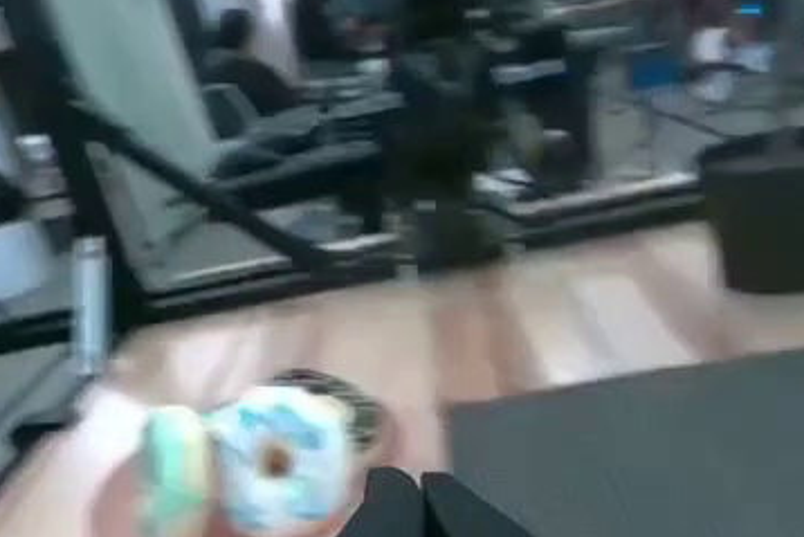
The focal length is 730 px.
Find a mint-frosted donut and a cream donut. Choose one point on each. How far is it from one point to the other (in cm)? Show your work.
Mint-frosted donut: at (174, 515), depth ≈ 36.9 cm
Cream donut: at (284, 434), depth ≈ 37.8 cm
Gap in the image plane ≈ 6.8 cm
Depth gap = 37.8 - 36.9 = 0.9 cm
Distance = sqrt(gap in the image plane^2 + depth gap^2) = sqrt(6.8^2 + 0.9^2) = 6.9 cm
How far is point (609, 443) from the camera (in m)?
0.411
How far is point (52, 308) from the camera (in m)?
0.837
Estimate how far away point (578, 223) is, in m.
0.721
